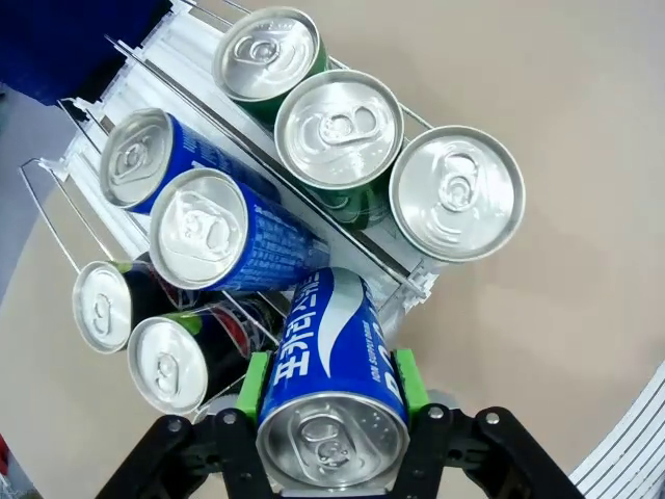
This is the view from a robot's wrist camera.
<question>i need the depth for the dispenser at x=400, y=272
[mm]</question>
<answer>269</answer>
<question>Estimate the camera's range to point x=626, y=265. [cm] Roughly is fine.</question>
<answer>24</answer>
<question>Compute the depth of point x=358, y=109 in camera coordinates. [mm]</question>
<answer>142</answer>
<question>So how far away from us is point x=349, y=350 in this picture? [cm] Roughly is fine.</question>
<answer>12</answer>
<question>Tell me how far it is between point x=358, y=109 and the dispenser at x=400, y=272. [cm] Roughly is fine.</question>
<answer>15</answer>
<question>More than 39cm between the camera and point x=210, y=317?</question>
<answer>no</answer>
